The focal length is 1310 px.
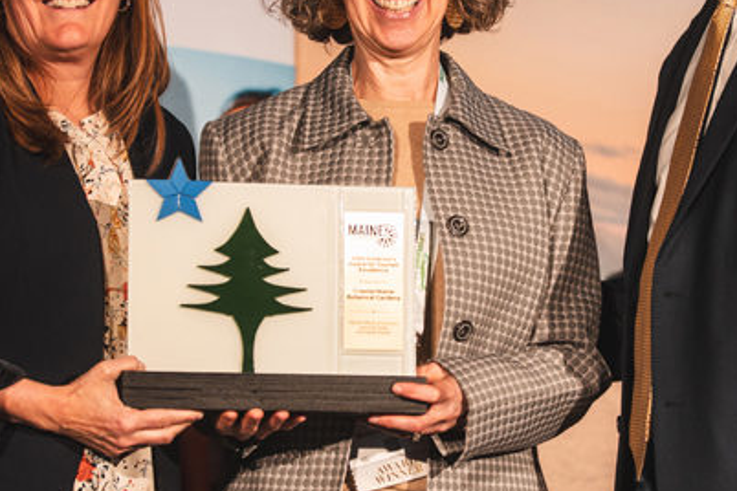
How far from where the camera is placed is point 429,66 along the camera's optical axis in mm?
2158

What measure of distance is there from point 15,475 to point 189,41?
1.95m

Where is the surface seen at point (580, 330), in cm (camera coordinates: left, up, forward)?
(-33, -13, 205)

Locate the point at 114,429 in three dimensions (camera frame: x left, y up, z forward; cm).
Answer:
(33, -24, 174)

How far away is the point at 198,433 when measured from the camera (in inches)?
82.6

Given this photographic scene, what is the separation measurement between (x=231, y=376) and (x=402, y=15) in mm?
689

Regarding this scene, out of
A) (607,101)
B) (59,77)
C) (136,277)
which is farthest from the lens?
(607,101)

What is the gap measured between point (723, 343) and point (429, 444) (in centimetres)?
49

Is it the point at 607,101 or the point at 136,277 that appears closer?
the point at 136,277

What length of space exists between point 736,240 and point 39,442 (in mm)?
963

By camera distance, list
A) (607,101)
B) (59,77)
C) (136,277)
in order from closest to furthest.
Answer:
1. (136,277)
2. (59,77)
3. (607,101)

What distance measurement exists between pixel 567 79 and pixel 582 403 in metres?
1.90

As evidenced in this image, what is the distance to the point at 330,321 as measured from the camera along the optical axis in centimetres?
175

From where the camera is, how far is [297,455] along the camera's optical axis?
6.28 ft

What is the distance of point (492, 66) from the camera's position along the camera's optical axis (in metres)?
3.72

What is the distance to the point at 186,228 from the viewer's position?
1716 mm

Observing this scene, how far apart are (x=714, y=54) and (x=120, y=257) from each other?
2.97 feet

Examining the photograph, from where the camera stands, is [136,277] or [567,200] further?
[567,200]

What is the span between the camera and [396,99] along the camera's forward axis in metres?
2.14

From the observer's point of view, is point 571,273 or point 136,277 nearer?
point 136,277

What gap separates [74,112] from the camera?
6.73 ft

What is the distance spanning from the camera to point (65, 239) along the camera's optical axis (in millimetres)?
1862

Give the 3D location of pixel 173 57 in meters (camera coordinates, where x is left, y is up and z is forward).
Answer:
(0.53, 0.51, 3.54)
